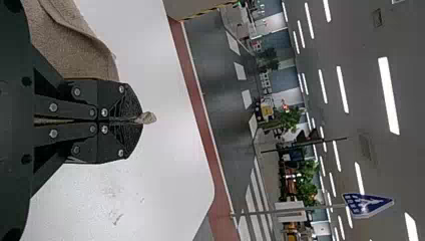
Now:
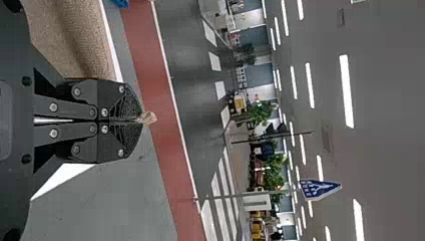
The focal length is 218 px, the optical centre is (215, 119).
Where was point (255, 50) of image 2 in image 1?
[277, 55]
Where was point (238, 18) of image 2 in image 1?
[258, 24]
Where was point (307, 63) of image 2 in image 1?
[337, 66]
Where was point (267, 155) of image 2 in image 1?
[296, 161]
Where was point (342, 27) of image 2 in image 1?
[379, 28]
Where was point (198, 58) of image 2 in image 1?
[224, 68]
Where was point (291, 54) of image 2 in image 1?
[318, 57]
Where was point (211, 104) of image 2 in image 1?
[240, 114]
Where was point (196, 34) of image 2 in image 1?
[221, 46]
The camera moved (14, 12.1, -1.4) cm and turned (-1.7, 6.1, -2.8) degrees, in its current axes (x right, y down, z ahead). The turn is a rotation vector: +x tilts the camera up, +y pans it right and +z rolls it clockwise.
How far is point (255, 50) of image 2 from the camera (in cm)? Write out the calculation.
Same point in image 1: (277, 55)
Lens distortion: small
Without the rotation = (277, 55) rotated by (1.7, -6.1, 2.8) degrees = (256, 52)
Disparity in y = 52 − 50 = 2 px, too small to triangulate
Depth ≈ 1396.3 cm
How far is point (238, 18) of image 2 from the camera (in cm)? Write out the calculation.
Same point in image 1: (258, 24)
Lens distortion: small
Without the rotation = (258, 24) rotated by (1.7, -6.1, 2.8) degrees = (239, 19)
Disparity in x = 239 − 238 = 1 px, too small to triangulate
Depth ≈ 1322.3 cm
